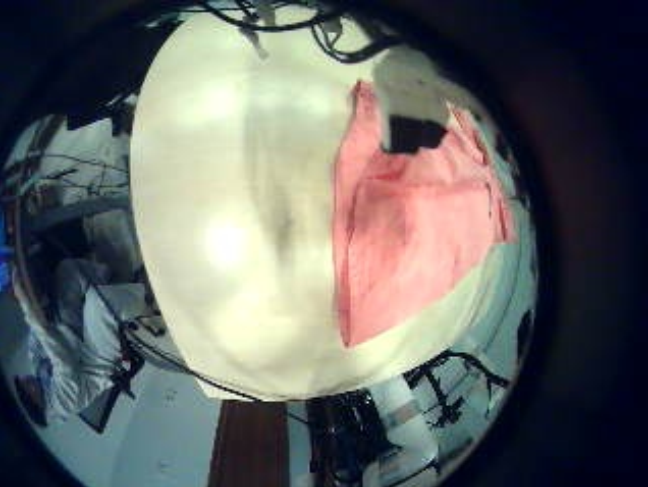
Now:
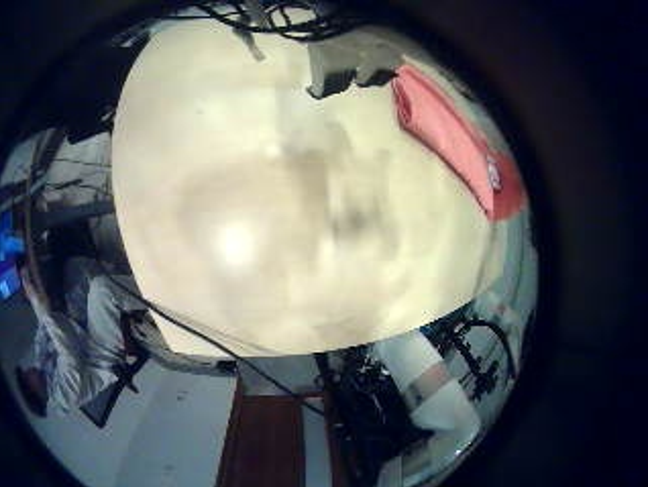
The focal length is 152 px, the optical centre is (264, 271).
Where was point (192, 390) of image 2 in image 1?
[182, 390]
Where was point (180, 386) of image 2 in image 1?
[170, 385]
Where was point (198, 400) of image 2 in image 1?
[188, 400]
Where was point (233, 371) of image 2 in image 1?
hidden
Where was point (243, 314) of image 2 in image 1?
[283, 382]
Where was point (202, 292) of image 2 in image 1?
[254, 371]
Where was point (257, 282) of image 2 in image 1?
[303, 367]
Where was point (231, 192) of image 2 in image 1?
[304, 318]
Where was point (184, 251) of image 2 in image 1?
[245, 349]
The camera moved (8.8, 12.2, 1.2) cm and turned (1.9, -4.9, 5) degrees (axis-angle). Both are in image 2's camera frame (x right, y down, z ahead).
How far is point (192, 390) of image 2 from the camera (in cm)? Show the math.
Match in image 1: (182, 390)
Lens distortion: too large to triangulate
Estimated depth ≈ 119.0 cm
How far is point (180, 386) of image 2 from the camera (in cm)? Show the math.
Match in image 1: (170, 385)
Lens distortion: too large to triangulate
Estimated depth ≈ 122.2 cm
